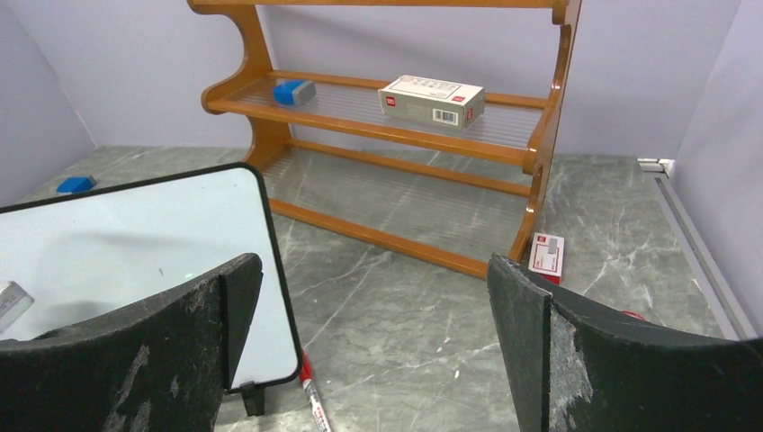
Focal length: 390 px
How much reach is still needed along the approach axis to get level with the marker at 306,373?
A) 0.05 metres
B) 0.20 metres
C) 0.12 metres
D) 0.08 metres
A)
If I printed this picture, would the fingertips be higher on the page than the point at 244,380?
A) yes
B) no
A)
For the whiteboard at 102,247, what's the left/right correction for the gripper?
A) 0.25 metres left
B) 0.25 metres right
A)
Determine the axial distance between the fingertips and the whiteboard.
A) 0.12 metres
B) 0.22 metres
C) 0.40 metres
A)
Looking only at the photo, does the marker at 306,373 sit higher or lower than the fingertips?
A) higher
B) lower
B)
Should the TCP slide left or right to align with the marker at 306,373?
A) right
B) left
B)
